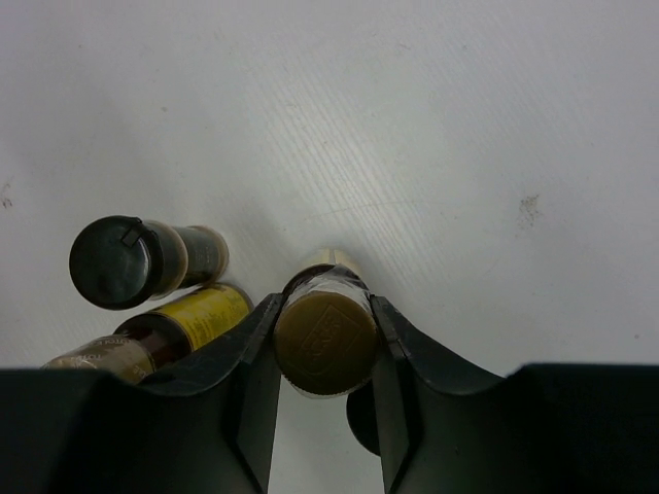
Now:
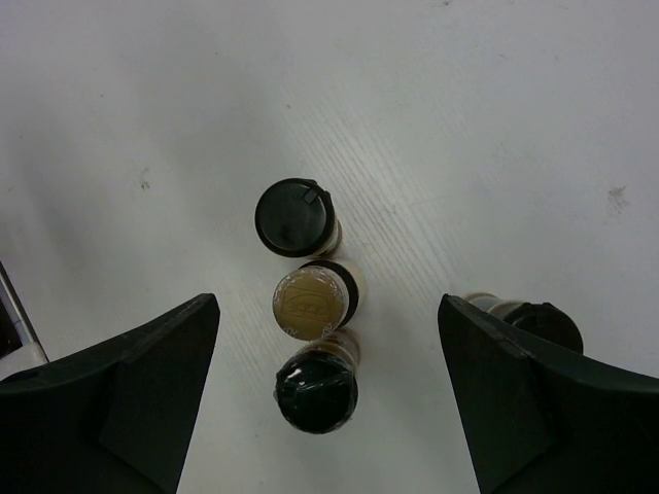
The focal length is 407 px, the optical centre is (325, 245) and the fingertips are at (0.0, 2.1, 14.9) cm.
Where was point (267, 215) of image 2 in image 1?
[81, 263]
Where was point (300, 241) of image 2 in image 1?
[120, 293]
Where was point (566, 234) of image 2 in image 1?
[475, 249]
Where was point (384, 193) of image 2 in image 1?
[275, 207]
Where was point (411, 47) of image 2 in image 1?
[301, 38]
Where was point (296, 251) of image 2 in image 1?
[119, 303]
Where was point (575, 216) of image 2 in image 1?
[484, 229]
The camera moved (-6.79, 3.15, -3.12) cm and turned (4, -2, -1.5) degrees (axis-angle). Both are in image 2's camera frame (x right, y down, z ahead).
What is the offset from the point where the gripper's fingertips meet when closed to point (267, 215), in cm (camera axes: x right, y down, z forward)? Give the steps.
Match in image 1: (81, 263)
Lens distortion: small
Corrected for the turn = (81, 263) rotated by (-4, 2, 1.5) degrees = (98, 285)
Parallax in x = 98 − 267 = -169 px
Pixels from centre = 98 − 325 = -227 px
Depth = (focal length × move right − pixels from centre × move ahead) ÷ parallax = (407 × (-6.79) − (-227) × (-3.12)) ÷ (-169) = (-2763.53 − 708.24) ÷ (-169) = -3471.77 ÷ (-169) = 20.5 cm
Right of the camera = (x − centre x) × depth ÷ focal length = (267 − 325) × 20.5 ÷ 407 = -2.9 cm
Down from the camera = (y − centre y) × depth ÷ focal length = (215 − 245) × 20.5 ÷ 407 = -1.5 cm
From the fingertips = (right, down, depth) − fingertips = (-2.9, -1.5, 20.5) − (0.0, 2.1, 14.9) = (-2.9, -3.6, 5.6) cm
Between the fingers? no
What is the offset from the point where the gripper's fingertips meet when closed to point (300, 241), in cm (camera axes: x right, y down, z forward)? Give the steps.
Match in image 1: (120, 293)
Lens distortion: small
Corrected for the turn = (120, 293) rotated by (-4, 2, 1.5) degrees = (134, 316)
Parallax in x = 134 − 300 = -166 px
Pixels from centre = 134 − 325 = -191 px
Depth = (focal length × move right − pixels from centre × move ahead) ÷ parallax = (407 × (-6.79) − (-191) × (-3.12)) ÷ (-166) = (-2763.53 − 595.92) ÷ (-166) = -3359.45 ÷ (-166) = 20.2 cm
Right of the camera = (x − centre x) × depth ÷ focal length = (300 − 325) × 20.2 ÷ 407 = -1.2 cm
Down from the camera = (y − centre y) × depth ÷ focal length = (241 − 245) × 20.2 ÷ 407 = -0.2 cm
From the fingertips = (right, down, depth) − fingertips = (-1.2, -0.2, 20.2) − (0.0, 2.1, 14.9) = (-1.2, -2.3, 5.3) cm
Between the fingers? no
